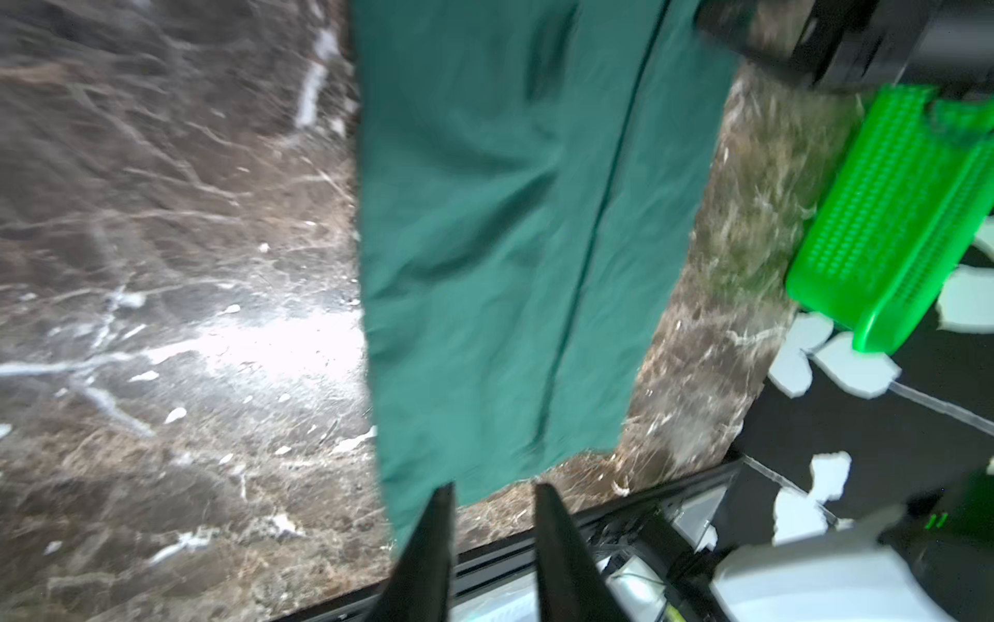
Operator: What's the sideways direction that gets the gripper clear of the marble near (191, 493)?
Robot: Right.
Operator: Which horizontal direction in the frame should the gripper slide to get away from the green cloth near (543, 111)?
Robot: Left.
Operator: In the camera frame, which vertical direction should the end effector take to move away from the green cloth near (543, 111): up or down?
Robot: Down.
Operator: Which direction in the image, down or up, should the green cloth near (543, 111) be moved toward the marble near (191, 493)?
Robot: Down.
